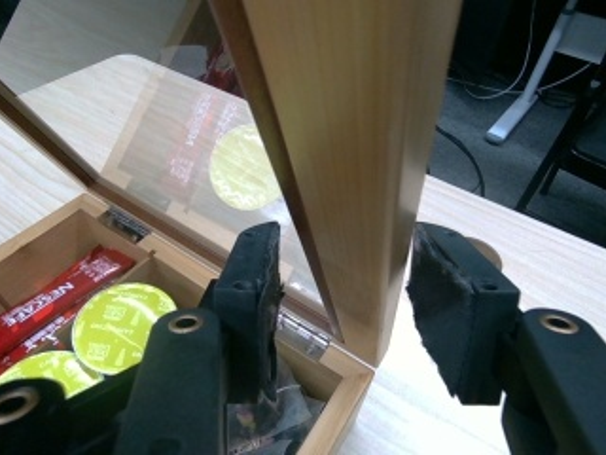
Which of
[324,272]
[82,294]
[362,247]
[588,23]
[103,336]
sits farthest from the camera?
[588,23]

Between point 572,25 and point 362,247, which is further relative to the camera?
point 572,25

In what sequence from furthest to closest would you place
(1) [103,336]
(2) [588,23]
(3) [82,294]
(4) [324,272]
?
(2) [588,23], (3) [82,294], (1) [103,336], (4) [324,272]

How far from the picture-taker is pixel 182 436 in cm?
4.7

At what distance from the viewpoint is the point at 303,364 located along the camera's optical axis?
0.725 feet

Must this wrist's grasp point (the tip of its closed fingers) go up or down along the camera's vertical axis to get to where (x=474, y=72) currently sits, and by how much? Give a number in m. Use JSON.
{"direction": "up", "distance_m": 0.640}

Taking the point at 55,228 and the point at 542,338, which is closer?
the point at 542,338

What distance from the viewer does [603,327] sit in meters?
0.32

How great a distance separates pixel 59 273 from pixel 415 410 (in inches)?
10.22

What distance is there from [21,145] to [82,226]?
23.1cm

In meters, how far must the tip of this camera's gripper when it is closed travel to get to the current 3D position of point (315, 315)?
0.12

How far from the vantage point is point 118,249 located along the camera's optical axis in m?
0.28

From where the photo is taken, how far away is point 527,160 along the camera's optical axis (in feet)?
5.02

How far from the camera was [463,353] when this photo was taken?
7.3cm

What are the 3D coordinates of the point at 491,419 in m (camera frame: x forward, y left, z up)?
(0.267, -0.124, -0.127)

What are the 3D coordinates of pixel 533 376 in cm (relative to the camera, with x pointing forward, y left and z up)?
(5.9, -3.4, -2.2)

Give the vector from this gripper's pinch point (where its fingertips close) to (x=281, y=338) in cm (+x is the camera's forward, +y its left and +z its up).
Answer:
(11.0, 2.2, -5.3)

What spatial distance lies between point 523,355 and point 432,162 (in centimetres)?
152.0

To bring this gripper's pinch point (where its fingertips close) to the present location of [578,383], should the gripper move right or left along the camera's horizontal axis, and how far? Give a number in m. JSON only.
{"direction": "right", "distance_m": 0.025}

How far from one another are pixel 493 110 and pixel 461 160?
426 millimetres

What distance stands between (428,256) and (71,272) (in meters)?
0.26

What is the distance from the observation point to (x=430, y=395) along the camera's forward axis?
27.7cm

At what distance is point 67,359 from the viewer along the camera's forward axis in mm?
209

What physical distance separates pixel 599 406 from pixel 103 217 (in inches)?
11.17

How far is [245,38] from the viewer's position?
2.06 inches

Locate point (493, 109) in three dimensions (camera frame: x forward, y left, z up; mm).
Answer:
(1771, -830, 516)
